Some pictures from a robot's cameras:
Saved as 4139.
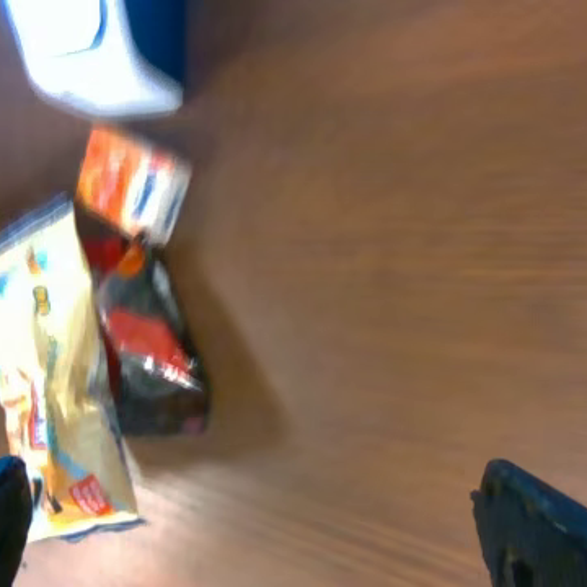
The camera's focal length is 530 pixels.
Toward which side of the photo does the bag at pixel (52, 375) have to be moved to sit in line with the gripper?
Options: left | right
right
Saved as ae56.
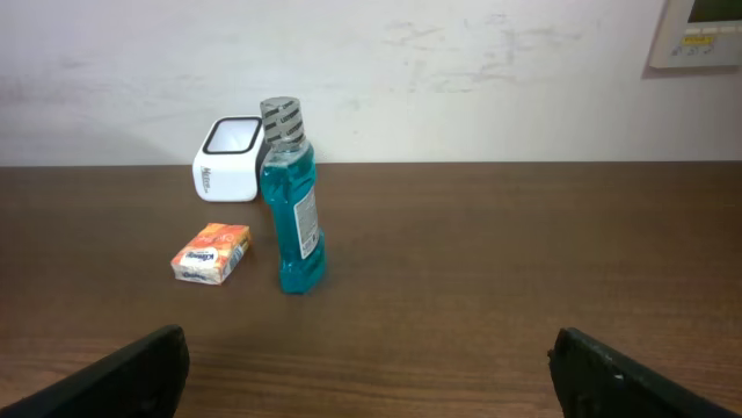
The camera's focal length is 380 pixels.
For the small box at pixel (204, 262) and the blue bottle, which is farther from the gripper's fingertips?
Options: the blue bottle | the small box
the small box
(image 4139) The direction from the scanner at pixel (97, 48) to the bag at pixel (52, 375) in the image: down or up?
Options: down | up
down
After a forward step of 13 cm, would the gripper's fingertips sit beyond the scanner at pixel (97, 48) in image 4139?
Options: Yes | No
No
